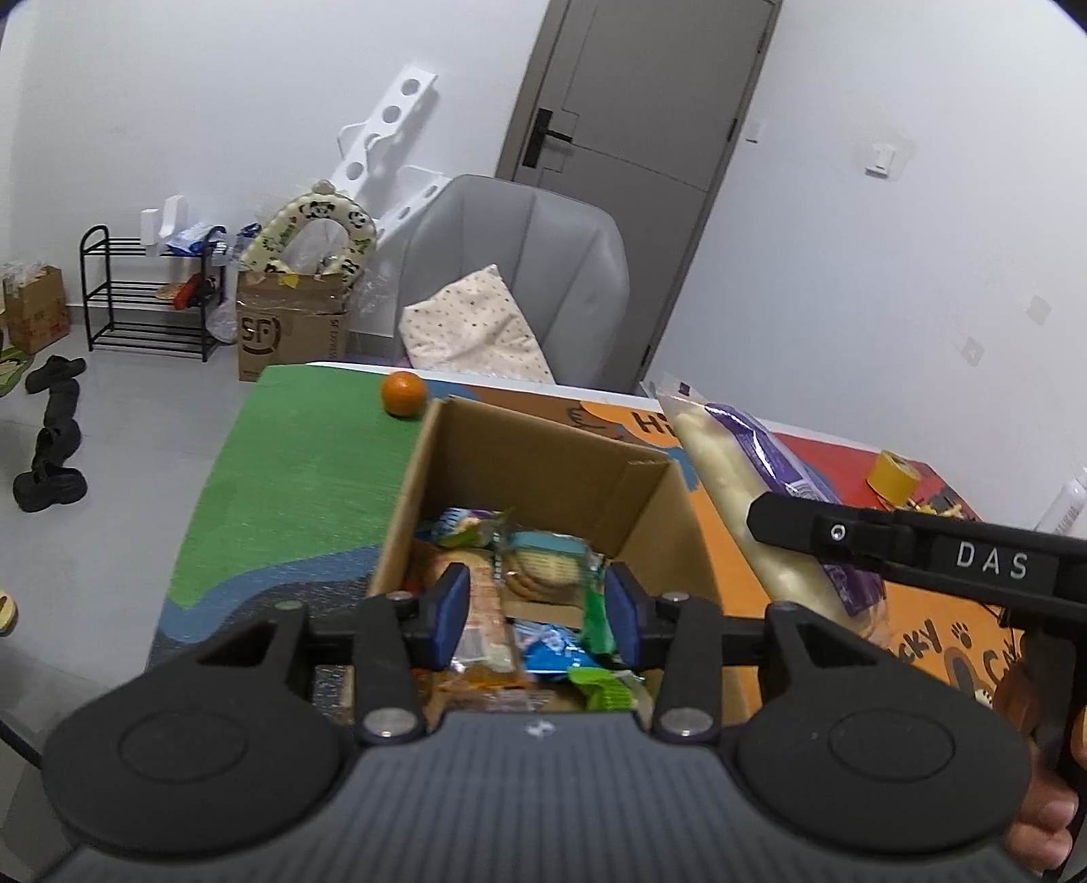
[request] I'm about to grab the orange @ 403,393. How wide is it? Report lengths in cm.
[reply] 4.4 cm
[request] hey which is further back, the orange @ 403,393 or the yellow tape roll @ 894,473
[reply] The yellow tape roll
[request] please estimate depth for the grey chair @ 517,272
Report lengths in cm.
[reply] 105.5 cm
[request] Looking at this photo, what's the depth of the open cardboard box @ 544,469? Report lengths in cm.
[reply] 32.5 cm
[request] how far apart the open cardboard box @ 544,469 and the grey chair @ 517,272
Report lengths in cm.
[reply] 83.6 cm
